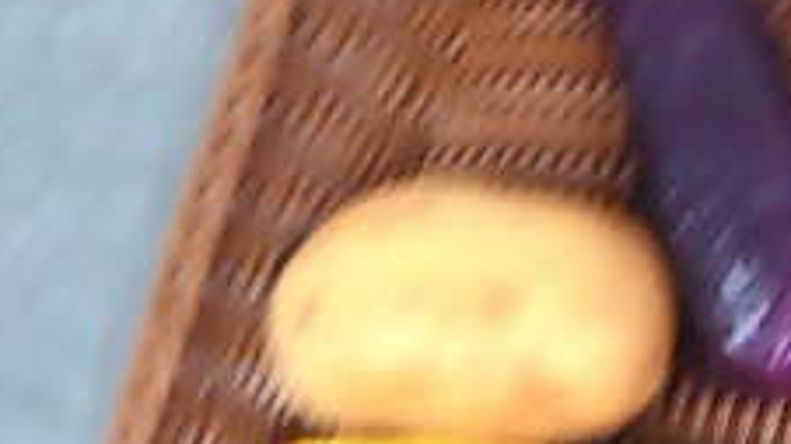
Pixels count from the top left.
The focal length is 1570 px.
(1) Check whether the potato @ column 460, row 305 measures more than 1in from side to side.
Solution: yes
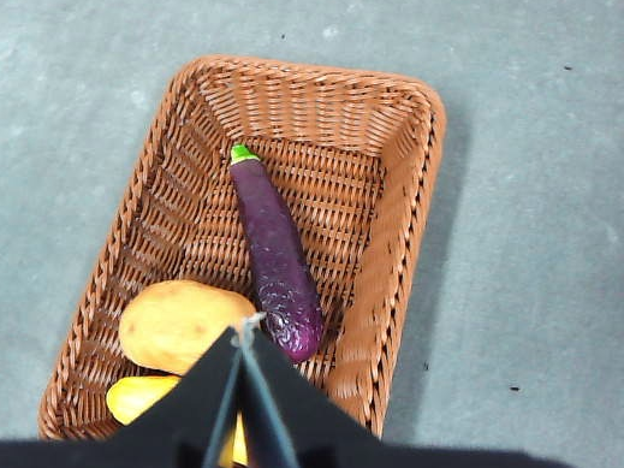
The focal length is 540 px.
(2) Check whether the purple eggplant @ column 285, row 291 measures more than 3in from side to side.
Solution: no
